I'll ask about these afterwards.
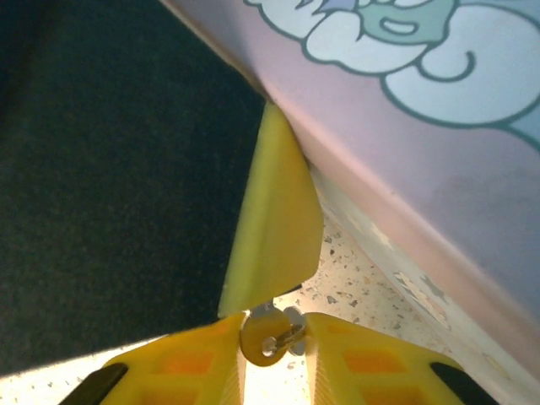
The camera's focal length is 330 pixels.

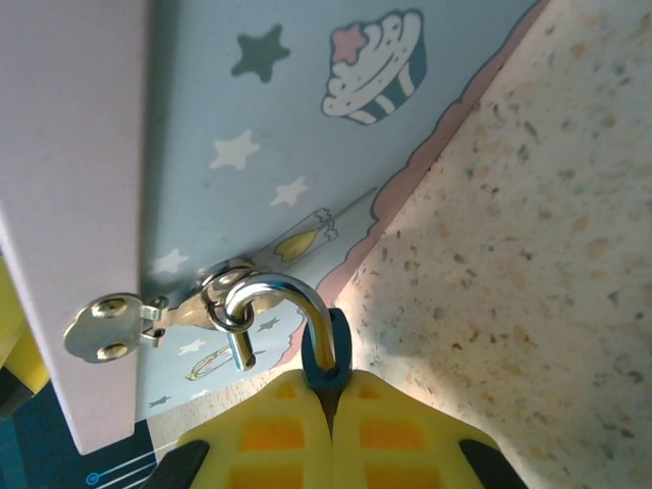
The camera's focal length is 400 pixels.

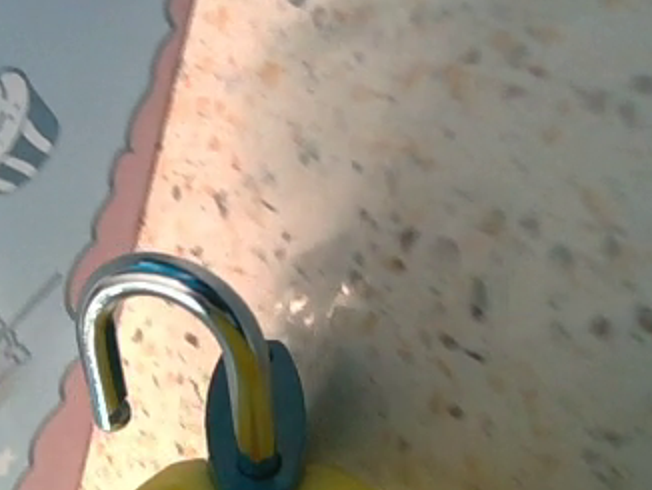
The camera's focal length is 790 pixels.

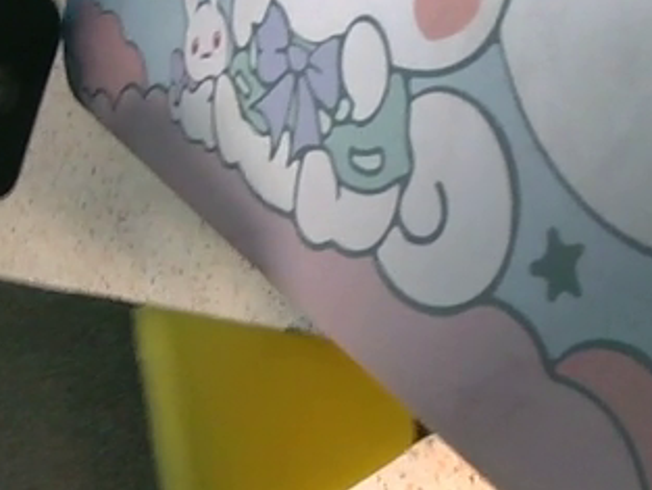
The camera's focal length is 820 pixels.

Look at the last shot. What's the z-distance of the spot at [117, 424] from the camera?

Approx. 0.096 metres

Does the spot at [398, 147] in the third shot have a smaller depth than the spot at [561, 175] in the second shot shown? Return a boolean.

False

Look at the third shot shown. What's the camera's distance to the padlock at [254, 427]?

Approx. 0.084 metres

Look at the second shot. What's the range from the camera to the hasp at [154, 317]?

Approx. 0.080 metres

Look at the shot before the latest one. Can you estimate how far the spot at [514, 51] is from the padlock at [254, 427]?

Approx. 0.048 metres

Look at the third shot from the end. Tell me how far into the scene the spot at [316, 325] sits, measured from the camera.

Approx. 0.082 metres

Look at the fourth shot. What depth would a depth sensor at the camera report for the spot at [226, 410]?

Approx. 0.098 metres

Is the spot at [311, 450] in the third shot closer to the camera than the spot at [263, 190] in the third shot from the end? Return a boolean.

False

